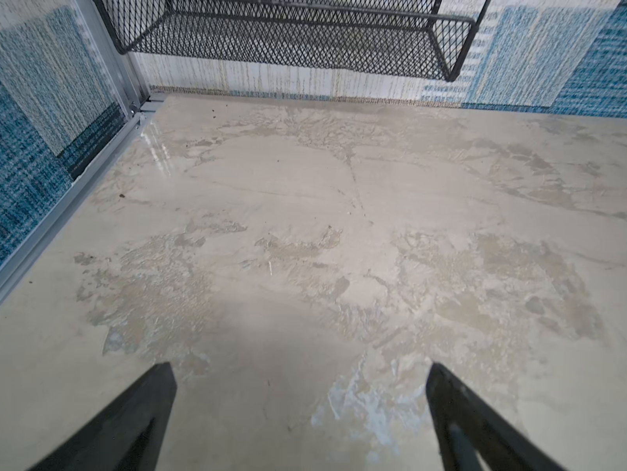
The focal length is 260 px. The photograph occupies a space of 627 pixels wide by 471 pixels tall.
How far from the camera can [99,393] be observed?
147 millimetres

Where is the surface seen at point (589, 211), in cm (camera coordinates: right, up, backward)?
(26.1, 2.2, -26.7)

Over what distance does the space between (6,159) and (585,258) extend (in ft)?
1.748

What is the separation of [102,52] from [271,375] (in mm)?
446

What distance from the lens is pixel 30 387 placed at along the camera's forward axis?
0.479 ft

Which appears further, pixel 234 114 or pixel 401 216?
pixel 234 114

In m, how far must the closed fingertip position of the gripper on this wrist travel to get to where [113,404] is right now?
0.055

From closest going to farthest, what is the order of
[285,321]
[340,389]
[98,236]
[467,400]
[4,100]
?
[467,400] < [340,389] < [285,321] < [98,236] < [4,100]

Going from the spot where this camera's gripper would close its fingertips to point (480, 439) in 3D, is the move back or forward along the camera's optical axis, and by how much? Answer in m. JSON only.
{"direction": "back", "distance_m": 0.024}

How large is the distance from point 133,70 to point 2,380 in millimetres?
383

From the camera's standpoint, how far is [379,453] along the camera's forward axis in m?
0.144

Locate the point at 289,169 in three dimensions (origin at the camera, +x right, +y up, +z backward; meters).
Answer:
(-0.027, 0.066, -0.278)

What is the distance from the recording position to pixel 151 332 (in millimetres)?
170

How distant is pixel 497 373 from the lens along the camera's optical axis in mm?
173

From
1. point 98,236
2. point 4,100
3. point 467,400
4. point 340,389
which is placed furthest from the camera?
point 4,100

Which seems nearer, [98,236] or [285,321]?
[285,321]

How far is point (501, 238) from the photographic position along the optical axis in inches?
9.42

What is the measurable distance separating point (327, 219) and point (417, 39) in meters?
0.226

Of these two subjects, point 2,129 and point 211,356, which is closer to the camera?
point 211,356

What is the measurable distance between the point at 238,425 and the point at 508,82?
1.665 ft

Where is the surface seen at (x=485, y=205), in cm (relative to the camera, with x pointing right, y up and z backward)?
(16.4, 2.8, -26.3)

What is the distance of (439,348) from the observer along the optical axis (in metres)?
0.179

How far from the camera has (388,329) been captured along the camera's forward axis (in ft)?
0.602

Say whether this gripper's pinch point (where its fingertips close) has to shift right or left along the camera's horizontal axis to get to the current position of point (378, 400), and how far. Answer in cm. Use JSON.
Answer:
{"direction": "right", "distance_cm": 4.4}

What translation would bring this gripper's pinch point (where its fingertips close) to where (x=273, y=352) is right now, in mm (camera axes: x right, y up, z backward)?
(-19, -22, -74)

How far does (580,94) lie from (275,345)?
54.2 centimetres

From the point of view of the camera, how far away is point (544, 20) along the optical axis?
1.127 feet
